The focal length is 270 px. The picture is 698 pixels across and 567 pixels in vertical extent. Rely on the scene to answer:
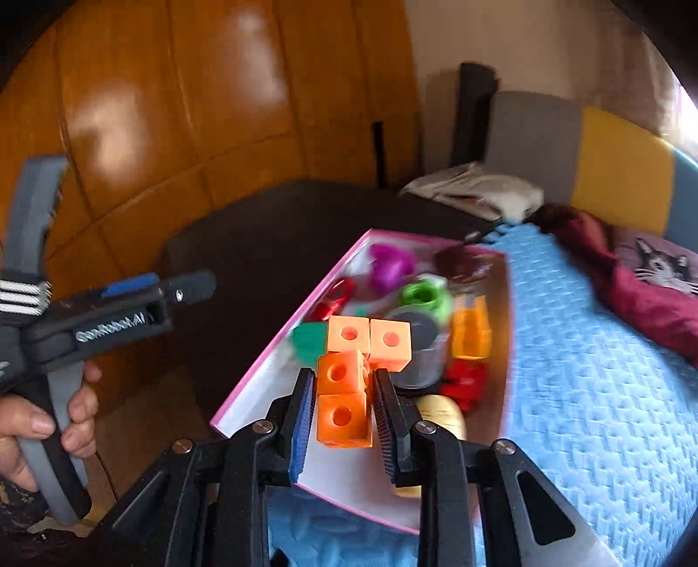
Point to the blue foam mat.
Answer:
[589, 393]

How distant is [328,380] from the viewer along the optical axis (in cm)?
10.7

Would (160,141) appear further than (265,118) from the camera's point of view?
No

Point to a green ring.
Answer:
[425, 297]

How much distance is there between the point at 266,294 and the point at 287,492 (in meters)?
0.26

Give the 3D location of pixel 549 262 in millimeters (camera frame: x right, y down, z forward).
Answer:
(302, -62, 304)

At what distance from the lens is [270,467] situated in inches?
2.53

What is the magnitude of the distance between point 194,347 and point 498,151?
3.565 feet

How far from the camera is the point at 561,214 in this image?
18.40 inches

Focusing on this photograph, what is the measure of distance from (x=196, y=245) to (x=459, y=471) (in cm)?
64.4

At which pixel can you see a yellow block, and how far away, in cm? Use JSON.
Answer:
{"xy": [469, 334], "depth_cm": 20.9}

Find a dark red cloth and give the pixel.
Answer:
(646, 297)

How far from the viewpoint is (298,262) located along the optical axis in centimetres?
40.5

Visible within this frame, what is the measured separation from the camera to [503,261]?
275mm

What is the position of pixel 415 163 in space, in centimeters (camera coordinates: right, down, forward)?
(39.6, -77.1, 128.7)

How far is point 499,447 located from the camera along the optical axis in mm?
64

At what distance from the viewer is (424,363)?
0.536 feet

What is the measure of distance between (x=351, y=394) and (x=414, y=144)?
147.2cm

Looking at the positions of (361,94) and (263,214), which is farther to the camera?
(361,94)

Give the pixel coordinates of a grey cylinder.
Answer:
(417, 349)

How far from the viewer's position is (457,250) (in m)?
0.27

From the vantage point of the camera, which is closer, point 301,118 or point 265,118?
point 265,118

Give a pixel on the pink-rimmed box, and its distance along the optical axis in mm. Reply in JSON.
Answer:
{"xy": [271, 349], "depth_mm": 215}
